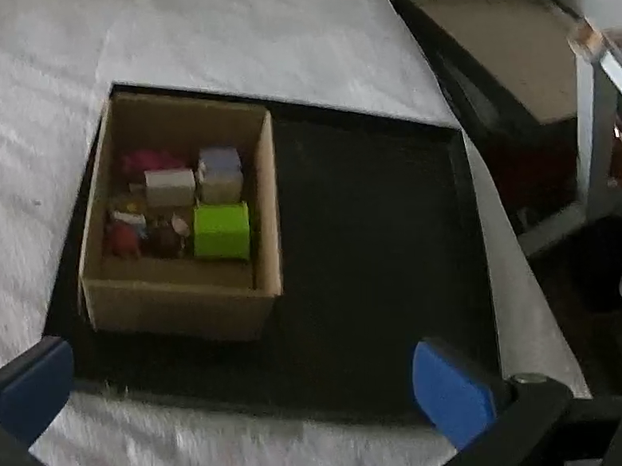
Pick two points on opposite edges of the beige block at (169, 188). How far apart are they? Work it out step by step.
True size: about 4.6 cm
Edge pixels: (145, 190), (195, 187)
Apparent size = sqrt((195 - 145)^2 + (190 - 187)^2) = 50 px
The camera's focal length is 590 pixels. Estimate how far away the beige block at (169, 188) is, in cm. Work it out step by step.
Depth = focal length * true size / apparent size = 590 * 4.6 / 50 = 54.3 cm
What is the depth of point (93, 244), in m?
0.472
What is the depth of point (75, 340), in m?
0.464
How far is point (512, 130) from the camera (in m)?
0.733
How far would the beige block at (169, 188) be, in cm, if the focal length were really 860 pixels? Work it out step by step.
Depth = focal length * true size / apparent size = 860 * 4.6 / 50 = 79.1 cm
